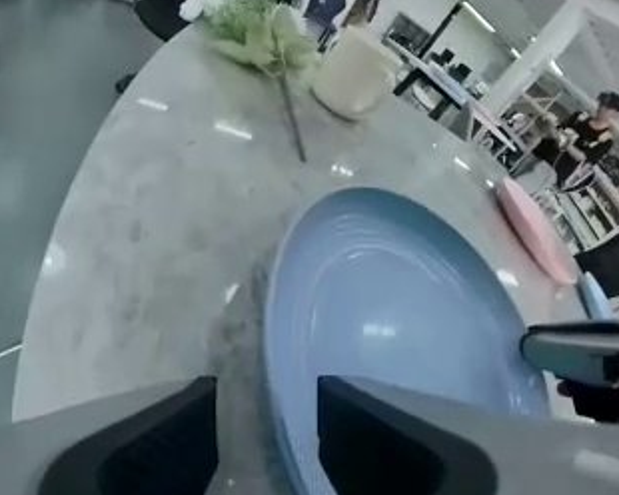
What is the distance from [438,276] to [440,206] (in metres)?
0.195

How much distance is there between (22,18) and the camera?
107.4 cm

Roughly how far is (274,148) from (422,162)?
0.268 m

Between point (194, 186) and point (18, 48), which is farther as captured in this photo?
point (18, 48)

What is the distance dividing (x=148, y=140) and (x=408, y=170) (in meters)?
0.306

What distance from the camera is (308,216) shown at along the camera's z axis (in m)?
0.146

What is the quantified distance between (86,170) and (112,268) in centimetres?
6.5

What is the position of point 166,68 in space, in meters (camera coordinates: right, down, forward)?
(-0.128, -0.165, 0.229)

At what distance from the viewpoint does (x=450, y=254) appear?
20.5 cm

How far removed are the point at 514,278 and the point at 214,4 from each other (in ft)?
1.760

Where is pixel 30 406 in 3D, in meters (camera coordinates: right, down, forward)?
(-0.099, 0.061, 0.076)

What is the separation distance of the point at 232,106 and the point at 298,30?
0.203 metres

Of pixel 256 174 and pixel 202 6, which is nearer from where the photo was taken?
pixel 256 174

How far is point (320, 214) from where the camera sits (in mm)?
152

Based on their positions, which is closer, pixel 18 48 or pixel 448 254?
pixel 448 254

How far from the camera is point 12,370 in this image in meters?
0.505

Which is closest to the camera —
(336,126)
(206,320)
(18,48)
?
(206,320)

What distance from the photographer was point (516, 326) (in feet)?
0.674

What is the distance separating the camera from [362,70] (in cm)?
31.1

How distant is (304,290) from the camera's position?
0.460 feet

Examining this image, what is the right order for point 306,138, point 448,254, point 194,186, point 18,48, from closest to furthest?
1. point 194,186
2. point 448,254
3. point 306,138
4. point 18,48

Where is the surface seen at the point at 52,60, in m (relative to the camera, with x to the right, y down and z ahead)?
(-1.321, -0.982, 1.066)

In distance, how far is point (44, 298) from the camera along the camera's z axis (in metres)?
0.097
